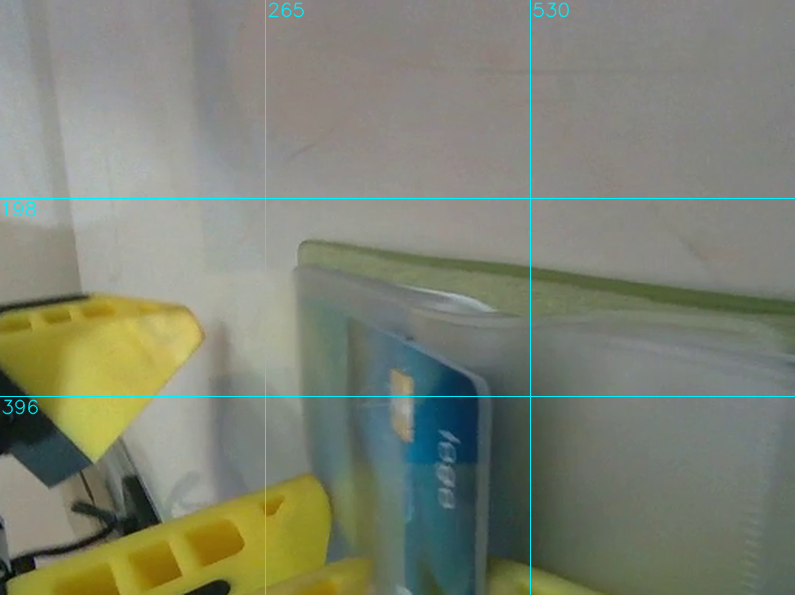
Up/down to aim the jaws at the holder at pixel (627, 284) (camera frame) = up
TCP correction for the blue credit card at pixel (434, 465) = right 0.0 cm, then up 1.9 cm
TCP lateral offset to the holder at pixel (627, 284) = right 2.5 cm
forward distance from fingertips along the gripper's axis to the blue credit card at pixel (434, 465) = 0.5 cm
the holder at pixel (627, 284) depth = 7.8 cm
